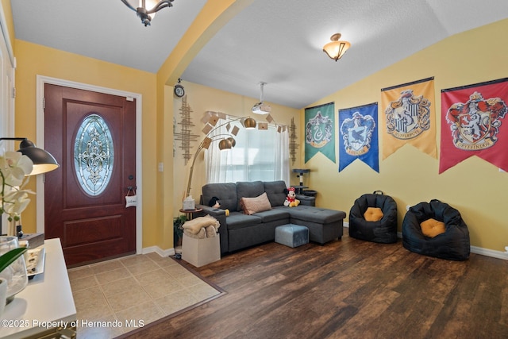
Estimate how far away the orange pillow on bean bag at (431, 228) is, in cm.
363.3
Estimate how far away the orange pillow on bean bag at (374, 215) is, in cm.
425.0
